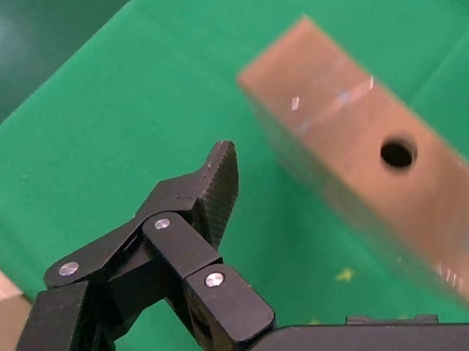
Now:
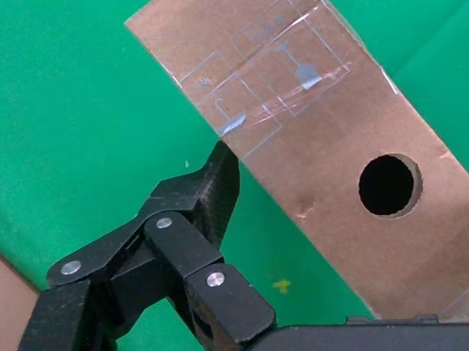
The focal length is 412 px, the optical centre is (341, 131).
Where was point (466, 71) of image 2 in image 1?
[440, 127]
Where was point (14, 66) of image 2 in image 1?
[75, 158]
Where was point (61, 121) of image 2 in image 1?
[112, 200]
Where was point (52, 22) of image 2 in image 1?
[107, 120]
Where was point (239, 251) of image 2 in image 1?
[267, 303]
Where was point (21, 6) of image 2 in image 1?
[83, 110]
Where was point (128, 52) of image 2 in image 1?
[168, 138]
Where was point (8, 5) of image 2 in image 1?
[72, 111]
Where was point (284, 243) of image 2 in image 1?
[307, 292]
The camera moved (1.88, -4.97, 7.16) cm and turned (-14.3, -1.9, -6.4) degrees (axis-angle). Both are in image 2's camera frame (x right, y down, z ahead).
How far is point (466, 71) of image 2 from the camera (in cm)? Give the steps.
Match in image 1: (440, 127)
Lens distortion: small
Corrected for the turn = (440, 127) rotated by (14.3, 1.9, 6.4) degrees = (464, 34)
Disparity in y = 34 - 71 = -37 px
Pixels from centre = 34 - 131 = -97 px
Depth = (focal length * move down - pixels from centre * move ahead) / disparity = (412 * (-4.97) - (-97) * 7.16) / (-37) = (-2047.64 - (-694.52)) / (-37) = -1353.12 / (-37) = 36.6 cm
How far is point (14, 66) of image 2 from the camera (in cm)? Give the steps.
Match in image 1: (75, 158)
Lens distortion: small
Corrected for the turn = (75, 158) rotated by (14.3, 1.9, 6.4) degrees = (92, 25)
Disparity in x = 92 - 14 = 78 px
Pixels from centre = 92 - 341 = -249 px
Depth = (focal length * move right - pixels from centre * move ahead) / disparity = (412 * 1.88 - (-249) * 7.16) / 78 = (774.56 - (-1782.84)) / 78 = 2557.4 / 78 = 32.8 cm
